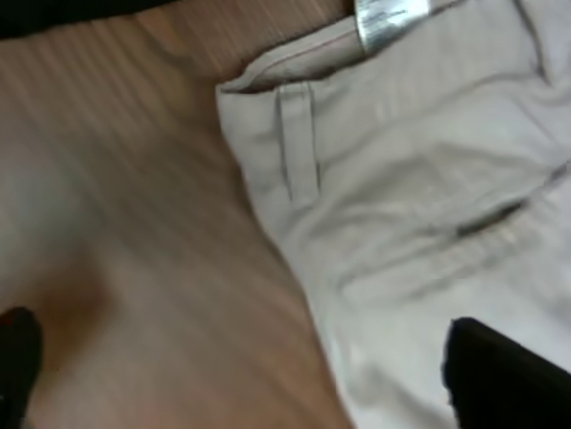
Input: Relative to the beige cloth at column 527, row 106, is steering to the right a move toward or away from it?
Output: toward
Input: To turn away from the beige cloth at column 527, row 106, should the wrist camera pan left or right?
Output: left
